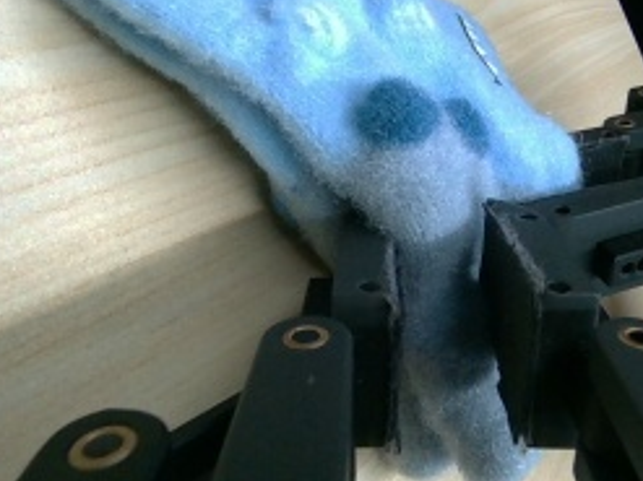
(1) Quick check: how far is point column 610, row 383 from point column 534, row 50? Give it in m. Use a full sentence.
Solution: As the crow flies, point column 610, row 383 to point column 534, row 50 is 0.199 m.
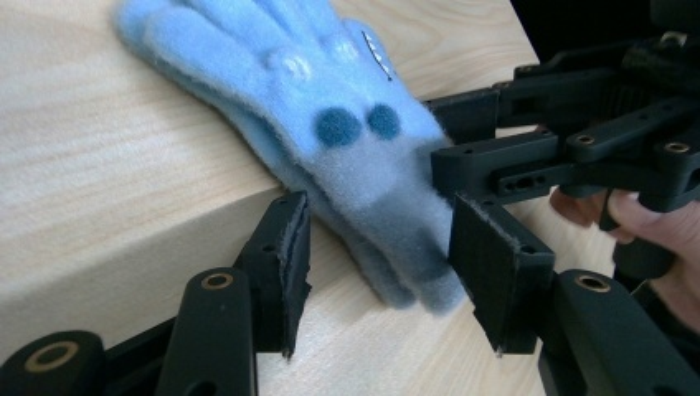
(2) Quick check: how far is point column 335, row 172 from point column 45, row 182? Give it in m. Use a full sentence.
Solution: As the crow flies, point column 335, row 172 to point column 45, row 182 is 0.064 m.
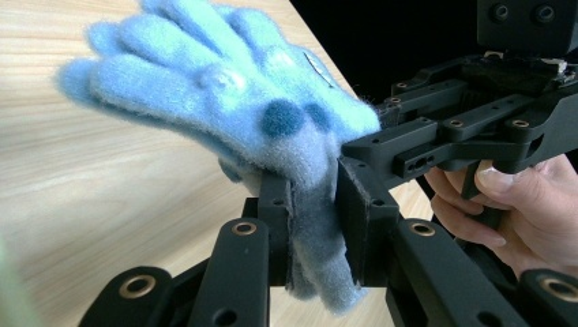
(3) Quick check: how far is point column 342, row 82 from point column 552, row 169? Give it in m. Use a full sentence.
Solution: As the crow flies, point column 342, row 82 to point column 552, row 169 is 0.405 m.
